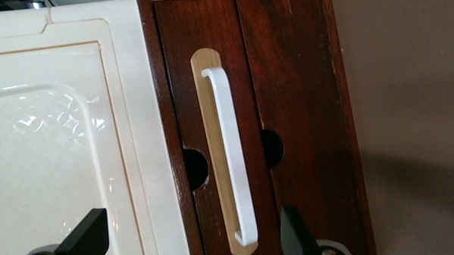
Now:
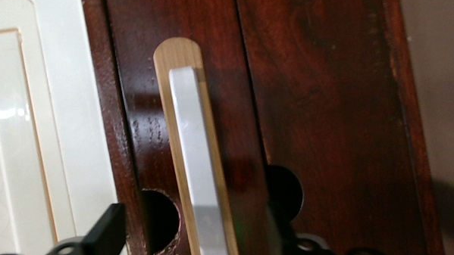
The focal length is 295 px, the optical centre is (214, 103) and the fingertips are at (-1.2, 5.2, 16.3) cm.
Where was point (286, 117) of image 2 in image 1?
[273, 99]
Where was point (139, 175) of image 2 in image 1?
[182, 138]
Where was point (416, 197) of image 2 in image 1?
[348, 148]
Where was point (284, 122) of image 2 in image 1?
[271, 102]
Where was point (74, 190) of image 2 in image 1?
[140, 150]
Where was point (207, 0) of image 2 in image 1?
[222, 24]
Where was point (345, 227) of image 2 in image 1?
[308, 167]
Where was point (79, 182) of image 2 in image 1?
[143, 145]
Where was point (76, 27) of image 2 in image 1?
[138, 40]
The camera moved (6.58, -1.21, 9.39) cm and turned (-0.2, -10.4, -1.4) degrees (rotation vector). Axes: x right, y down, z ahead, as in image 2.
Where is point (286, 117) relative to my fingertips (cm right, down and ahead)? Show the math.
In image 1: (273, 99)
Lens distortion: small
Corrected for the turn = (273, 99) rotated by (0.2, 10.4, 1.4) degrees = (332, 100)
Shift in x = 332 - 286 = 46 px
Pixels from centre = 332 - 214 = 118 px
Depth = (focal length · move right - pixels from centre · move ahead) / shift = (295 · 6.58 - 118 · 9.39) / 46 = (1941.1 - 1108.02) / 46 = 833.08 / 46 = 18.1 cm
Right of the camera = (x - centre x) · depth / focal length = (286 - 214) · 18.1 / 295 = 4.4 cm
Down from the camera = (y - centre y) · depth / focal length = (117 - 103) · 18.1 / 295 = 0.9 cm
From the fingertips = (right, down, depth) - fingertips = (4.4, 0.9, 18.1) - (-1.2, 5.2, 16.3) = (5.6, -4.3, 1.8) cm
Would the fingertips close on that exact spot? no
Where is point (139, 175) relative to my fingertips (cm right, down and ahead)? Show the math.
In image 1: (182, 138)
Lens distortion: small
Corrected for the turn = (182, 138) rotated by (0.2, 10.4, 1.4) degrees = (235, 137)
Shift in x = 235 - 139 = 96 px
Pixels from centre = 235 - 214 = 21 px
Depth = (focal length · move right - pixels from centre · move ahead) / shift = (295 · 6.58 - 21 · 9.39) / 96 = (1941.1 - 197.19) / 96 = 1743.91 / 96 = 18.2 cm
Right of the camera = (x - centre x) · depth / focal length = (139 - 214) · 18.2 / 295 = -4.6 cm
Down from the camera = (y - centre y) · depth / focal length = (175 - 103) · 18.2 / 295 = 4.4 cm
From the fingertips = (right, down, depth) - fingertips = (-4.6, 4.4, 18.2) - (-1.2, 5.2, 16.3) = (-3.4, -0.8, 1.9) cm
Would the fingertips close on that exact spot? no
